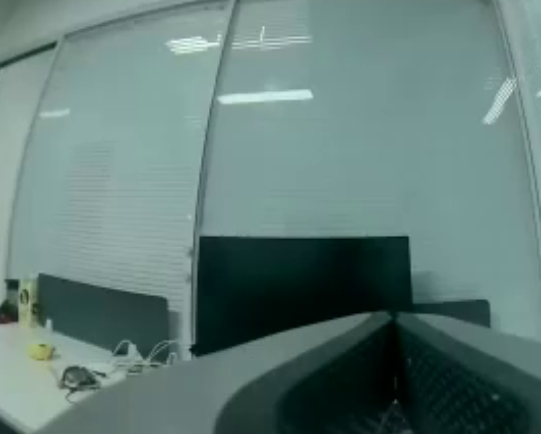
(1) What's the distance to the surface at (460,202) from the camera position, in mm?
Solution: Somewhere near 912 millimetres.
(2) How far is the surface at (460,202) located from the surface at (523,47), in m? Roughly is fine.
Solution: I'd say 0.69 metres.
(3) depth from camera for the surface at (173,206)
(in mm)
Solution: I'd estimate 1312 millimetres.
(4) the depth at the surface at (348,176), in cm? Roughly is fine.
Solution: Close to 107 centimetres.
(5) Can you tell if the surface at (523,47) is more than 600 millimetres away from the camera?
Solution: Yes
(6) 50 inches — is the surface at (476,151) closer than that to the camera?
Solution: Yes
